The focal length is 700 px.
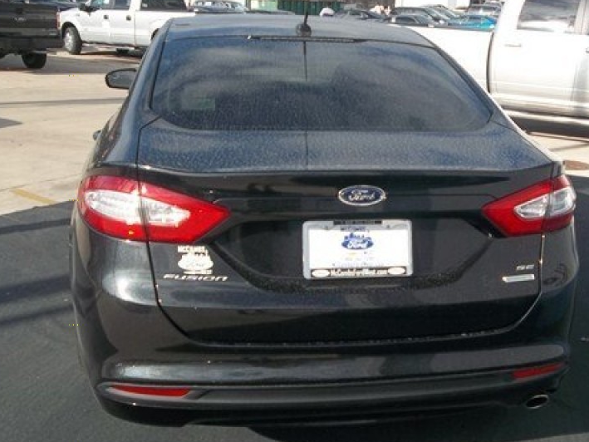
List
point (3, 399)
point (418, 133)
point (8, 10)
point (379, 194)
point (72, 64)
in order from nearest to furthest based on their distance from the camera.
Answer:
1. point (379, 194)
2. point (418, 133)
3. point (3, 399)
4. point (8, 10)
5. point (72, 64)

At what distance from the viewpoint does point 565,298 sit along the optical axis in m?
2.36

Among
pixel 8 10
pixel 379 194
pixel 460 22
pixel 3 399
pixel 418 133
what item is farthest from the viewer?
pixel 460 22

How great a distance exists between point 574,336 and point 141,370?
7.84ft

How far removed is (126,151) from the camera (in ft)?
7.70

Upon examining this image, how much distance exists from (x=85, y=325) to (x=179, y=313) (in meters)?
0.37

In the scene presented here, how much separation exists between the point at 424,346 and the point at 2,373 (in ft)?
6.72

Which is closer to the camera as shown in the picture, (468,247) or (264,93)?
(468,247)

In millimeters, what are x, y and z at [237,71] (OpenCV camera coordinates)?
(-242, -636, 3000)

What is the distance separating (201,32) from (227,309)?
5.61 feet

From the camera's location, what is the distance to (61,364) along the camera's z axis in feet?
11.0

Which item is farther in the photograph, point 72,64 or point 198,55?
point 72,64

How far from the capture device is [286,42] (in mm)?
3234

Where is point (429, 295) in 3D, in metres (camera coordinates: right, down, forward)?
(0.43, 0.24, 2.22)

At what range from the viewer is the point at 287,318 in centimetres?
216

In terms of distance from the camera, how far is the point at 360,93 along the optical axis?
2.89m

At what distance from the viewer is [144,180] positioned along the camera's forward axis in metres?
2.20

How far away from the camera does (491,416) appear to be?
295 centimetres

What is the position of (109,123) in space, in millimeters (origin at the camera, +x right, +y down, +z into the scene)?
(-808, -426, 3113)

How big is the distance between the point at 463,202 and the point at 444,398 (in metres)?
0.63

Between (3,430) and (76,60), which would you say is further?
(76,60)

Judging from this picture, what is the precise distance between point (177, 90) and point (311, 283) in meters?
1.11

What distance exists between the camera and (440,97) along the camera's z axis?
2984 mm
